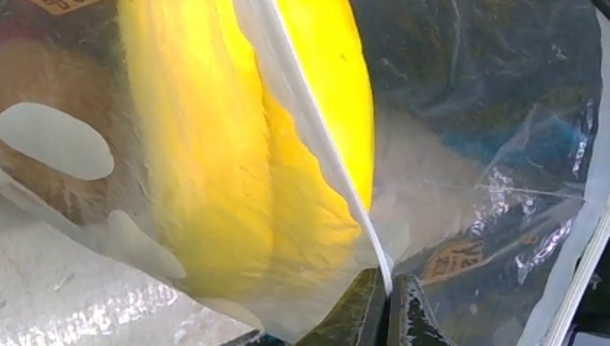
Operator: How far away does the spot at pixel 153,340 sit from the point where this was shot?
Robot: 35.3 cm.
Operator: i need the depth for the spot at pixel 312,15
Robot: 18.4 cm.
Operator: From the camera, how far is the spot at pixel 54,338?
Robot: 32.0 cm.
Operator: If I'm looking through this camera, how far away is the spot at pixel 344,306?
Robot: 11.5 cm.
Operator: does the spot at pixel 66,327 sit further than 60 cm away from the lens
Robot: No.
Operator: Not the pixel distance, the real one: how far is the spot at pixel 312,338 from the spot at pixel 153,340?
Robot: 27.3 cm.
